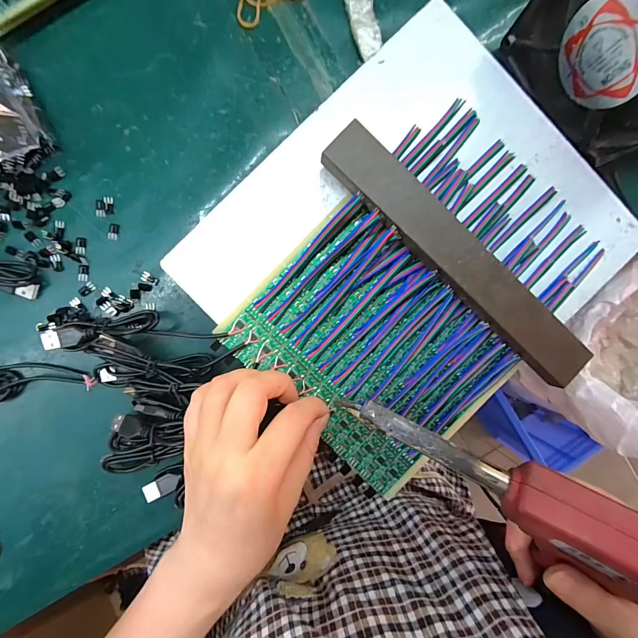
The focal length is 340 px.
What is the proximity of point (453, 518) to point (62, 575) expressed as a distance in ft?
0.989

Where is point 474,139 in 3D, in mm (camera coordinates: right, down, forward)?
(103, -119, 226)

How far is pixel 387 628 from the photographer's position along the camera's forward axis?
18.6 cm

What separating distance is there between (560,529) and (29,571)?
0.358 meters

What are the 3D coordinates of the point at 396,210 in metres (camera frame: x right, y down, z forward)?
(0.047, -0.066, 0.207)

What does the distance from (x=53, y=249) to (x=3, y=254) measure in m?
0.038

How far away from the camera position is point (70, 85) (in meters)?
0.255

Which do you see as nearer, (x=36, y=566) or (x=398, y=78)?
(x=398, y=78)

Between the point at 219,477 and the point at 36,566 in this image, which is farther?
the point at 36,566

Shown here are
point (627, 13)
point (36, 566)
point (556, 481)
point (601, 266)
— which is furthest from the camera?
point (36, 566)

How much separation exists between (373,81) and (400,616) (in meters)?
0.327

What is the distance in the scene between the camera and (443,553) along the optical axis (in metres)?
0.224

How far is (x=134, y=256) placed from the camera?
0.256 meters

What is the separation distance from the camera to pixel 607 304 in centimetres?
54.0

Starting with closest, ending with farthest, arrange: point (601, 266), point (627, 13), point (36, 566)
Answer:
point (627, 13), point (601, 266), point (36, 566)

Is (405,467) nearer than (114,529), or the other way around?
(405,467)

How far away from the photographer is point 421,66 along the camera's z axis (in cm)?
22.6

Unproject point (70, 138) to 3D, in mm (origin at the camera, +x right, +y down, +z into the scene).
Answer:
(-186, -135, 255)

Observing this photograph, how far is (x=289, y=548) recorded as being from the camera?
263 millimetres

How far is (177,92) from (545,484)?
344 mm

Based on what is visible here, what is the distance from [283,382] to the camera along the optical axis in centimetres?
19.9

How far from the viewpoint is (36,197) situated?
252 millimetres

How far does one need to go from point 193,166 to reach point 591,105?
27.8cm
